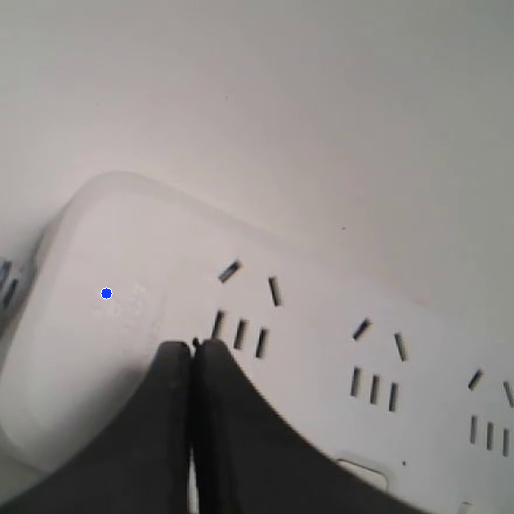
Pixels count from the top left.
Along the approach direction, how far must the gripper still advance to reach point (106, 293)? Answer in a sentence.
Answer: Looking down the gripper's axis, the fingertips are behind point (106, 293) by 2.5 centimeters.
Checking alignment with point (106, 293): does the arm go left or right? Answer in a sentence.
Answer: To center on point (106, 293), the arm must translate left.
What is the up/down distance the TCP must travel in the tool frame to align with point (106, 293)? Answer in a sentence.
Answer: In the tool frame, the up-or-down offset from the tool line to point (106, 293) is 1.5 centimeters up.
